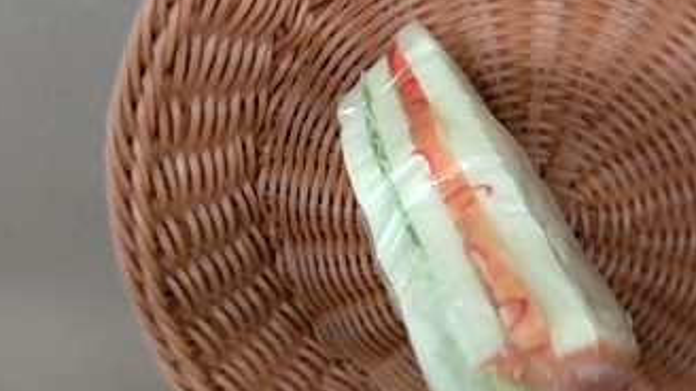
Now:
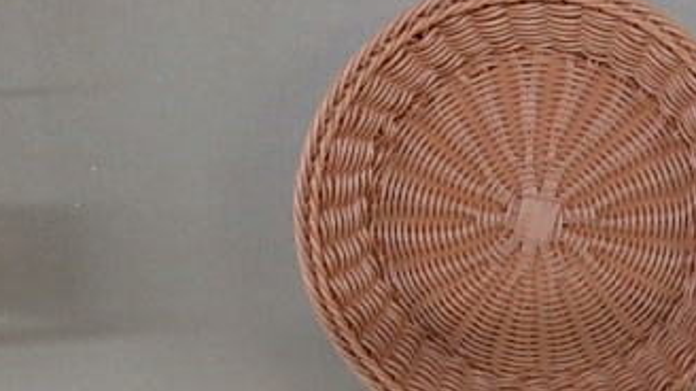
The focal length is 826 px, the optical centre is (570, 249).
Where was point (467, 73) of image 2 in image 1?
out of view
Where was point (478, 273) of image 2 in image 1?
hidden
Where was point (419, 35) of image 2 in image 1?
out of view
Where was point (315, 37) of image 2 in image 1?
out of view
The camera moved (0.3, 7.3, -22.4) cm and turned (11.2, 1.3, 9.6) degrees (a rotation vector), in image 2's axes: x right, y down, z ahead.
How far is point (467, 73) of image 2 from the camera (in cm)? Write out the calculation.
In image 1: out of view, so can't triangulate
Depth by eye ≈ 53.5 cm
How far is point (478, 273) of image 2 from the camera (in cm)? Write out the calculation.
In image 1: hidden, so can't triangulate
Depth by eye ≈ 55.2 cm
